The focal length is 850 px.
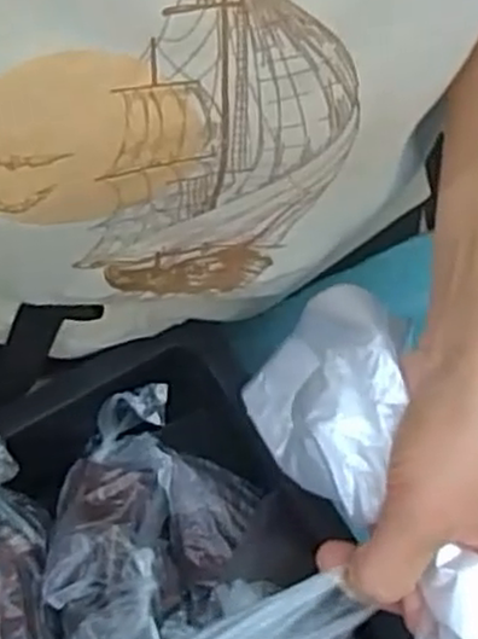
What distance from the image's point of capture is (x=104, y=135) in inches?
9.54

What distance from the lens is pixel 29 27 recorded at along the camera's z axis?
212mm

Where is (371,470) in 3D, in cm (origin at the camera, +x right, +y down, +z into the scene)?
(4.8, 5.5, 30.7)

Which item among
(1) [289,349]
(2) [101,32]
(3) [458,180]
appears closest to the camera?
(2) [101,32]

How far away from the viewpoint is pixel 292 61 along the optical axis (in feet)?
0.764

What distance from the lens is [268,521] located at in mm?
433

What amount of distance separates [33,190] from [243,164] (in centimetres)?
6.5

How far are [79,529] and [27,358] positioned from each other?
0.097m

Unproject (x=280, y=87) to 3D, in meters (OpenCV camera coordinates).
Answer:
(0.012, -0.064, 0.240)

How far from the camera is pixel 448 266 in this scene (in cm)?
32.6

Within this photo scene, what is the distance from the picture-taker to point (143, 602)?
427mm

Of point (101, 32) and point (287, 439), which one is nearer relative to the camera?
point (101, 32)

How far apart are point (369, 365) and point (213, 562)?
0.183m

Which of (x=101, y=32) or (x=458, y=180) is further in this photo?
(x=458, y=180)

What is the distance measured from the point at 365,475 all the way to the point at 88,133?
154 millimetres

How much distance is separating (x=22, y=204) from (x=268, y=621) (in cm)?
16.6

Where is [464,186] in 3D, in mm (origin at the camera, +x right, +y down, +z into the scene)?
(87, -51, 333)

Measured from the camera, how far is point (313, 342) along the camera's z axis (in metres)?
0.365

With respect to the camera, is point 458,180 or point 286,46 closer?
point 286,46

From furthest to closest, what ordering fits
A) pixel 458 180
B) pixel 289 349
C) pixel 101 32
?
pixel 289 349 → pixel 458 180 → pixel 101 32

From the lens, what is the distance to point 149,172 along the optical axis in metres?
0.260

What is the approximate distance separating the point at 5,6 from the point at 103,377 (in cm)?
27.9

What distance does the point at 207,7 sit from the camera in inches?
8.55
